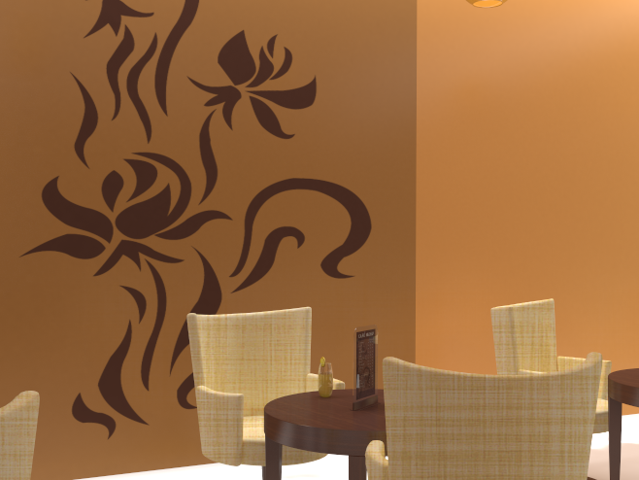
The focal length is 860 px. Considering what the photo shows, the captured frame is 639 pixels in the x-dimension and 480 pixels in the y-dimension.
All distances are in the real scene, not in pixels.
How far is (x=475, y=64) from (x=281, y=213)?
5.63 ft

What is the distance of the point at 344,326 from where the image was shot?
525cm

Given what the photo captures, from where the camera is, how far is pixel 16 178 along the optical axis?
440 cm

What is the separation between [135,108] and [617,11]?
3641 mm

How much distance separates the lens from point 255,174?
4988 mm

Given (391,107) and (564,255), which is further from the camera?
(564,255)

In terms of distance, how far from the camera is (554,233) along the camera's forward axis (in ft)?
19.6

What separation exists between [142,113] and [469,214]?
2.24 metres

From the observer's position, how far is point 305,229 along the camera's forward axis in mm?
5132

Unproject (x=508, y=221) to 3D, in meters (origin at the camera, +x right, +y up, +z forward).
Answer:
(1.27, 0.13, 5.80)

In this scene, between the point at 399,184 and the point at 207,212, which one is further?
the point at 399,184

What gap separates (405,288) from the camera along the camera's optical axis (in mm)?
5442

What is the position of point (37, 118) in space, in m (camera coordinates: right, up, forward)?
(-1.46, 0.63, 4.45)

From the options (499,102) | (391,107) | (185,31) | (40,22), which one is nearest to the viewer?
(40,22)

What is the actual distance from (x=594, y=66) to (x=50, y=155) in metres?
3.83

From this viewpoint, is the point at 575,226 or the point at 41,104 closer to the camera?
the point at 41,104

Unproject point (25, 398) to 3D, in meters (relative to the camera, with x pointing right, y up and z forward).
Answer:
(-0.67, -0.36, 1.97)

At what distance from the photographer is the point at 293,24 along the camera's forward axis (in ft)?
16.7

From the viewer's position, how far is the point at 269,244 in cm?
503

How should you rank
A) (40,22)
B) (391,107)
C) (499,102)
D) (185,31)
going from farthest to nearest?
(499,102), (391,107), (185,31), (40,22)

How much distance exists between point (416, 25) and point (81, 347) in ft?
9.33

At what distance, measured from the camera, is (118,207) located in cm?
463

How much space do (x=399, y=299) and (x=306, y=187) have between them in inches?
37.4
